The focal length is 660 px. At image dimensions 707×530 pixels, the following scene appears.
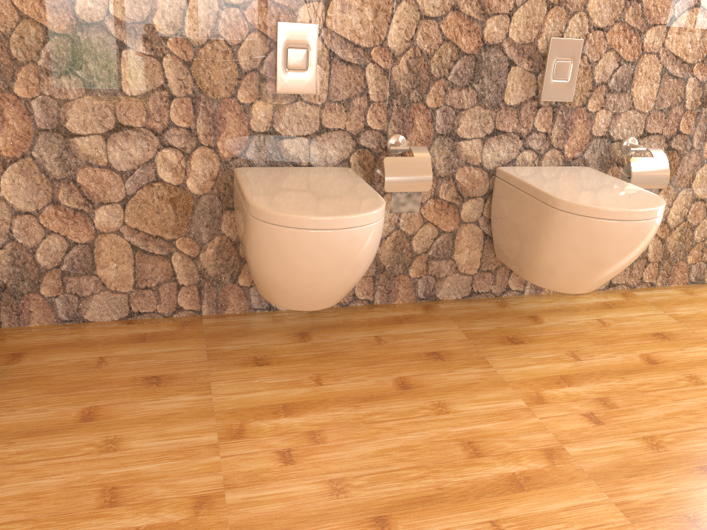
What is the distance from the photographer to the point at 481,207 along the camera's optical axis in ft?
7.45

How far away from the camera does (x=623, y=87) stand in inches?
88.2

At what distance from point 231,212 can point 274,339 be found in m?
0.42

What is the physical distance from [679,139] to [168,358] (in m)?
1.93

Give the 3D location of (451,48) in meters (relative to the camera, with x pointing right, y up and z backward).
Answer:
(0.31, 0.67, -2.03)

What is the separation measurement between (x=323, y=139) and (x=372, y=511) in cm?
113

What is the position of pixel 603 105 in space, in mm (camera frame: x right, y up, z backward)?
(862, 548, -2250)

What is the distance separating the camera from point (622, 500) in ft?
4.80

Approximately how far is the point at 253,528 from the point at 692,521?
942mm

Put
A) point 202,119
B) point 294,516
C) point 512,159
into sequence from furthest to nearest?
point 512,159 → point 202,119 → point 294,516

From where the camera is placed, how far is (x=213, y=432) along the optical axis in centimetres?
160

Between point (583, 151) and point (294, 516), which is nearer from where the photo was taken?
point (294, 516)

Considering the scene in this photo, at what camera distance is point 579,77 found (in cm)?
218

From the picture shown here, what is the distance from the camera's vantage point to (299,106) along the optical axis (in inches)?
77.8

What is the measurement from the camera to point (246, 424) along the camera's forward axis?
1.64 metres

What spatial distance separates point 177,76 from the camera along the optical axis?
6.09 ft

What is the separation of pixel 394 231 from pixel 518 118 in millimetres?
557

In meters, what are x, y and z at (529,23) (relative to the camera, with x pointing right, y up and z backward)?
(0.56, 0.76, -2.07)

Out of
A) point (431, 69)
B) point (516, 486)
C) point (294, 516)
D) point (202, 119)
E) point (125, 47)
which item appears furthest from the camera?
point (431, 69)

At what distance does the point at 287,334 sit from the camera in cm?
209

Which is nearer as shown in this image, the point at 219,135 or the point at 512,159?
the point at 219,135

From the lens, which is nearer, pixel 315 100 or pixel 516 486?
pixel 516 486

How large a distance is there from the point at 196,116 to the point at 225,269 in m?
0.49
